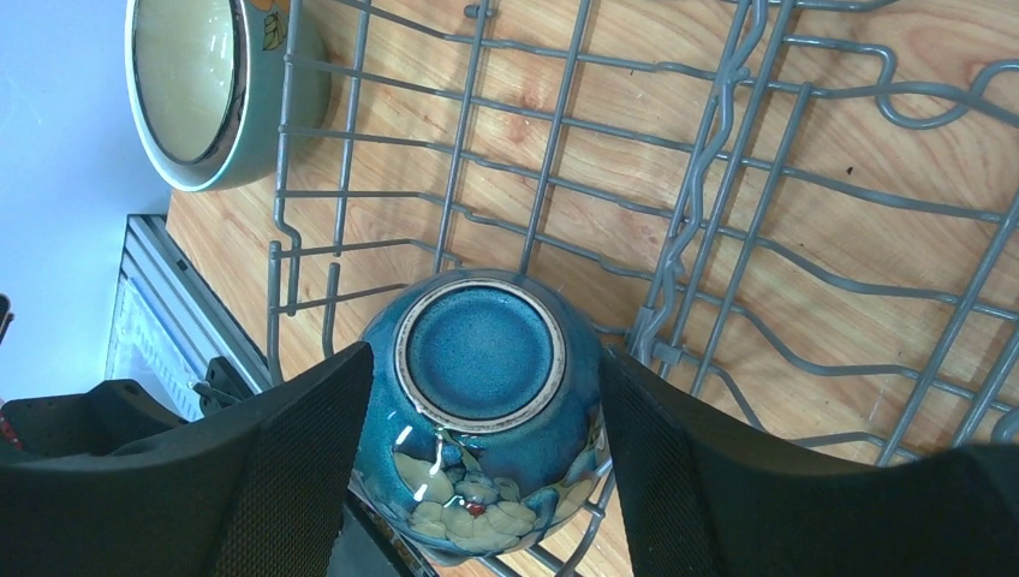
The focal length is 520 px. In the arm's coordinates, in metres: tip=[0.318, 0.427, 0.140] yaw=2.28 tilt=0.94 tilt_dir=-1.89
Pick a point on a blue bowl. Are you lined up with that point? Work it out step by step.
Blue bowl: at (482, 451)
Spot straight below the gripper: (566, 327)
Error right in the picture ≈ -0.012 m
Error up in the picture ≈ -0.037 m
Picture right, in the arm's axes = (cos(yaw), sin(yaw)) = (cos(2.28), sin(2.28)) = (-0.651, 0.759)
Picture up, in the arm's axes = (-sin(yaw), cos(yaw)) = (-0.759, -0.651)
Move = error right × picture right + error up × picture up = -0.012 × (-0.651, 0.759) + (-0.037) × (-0.759, -0.651) = (0.036, 0.015) m
Target = tip + move = (0.318, 0.427) + (0.036, 0.015) = (0.354, 0.442) m
Distance to move = √(0.036² + 0.015²) = 0.039 m
Lined up (within 0.02 m)? 0.039 ≥ 0.02, so no
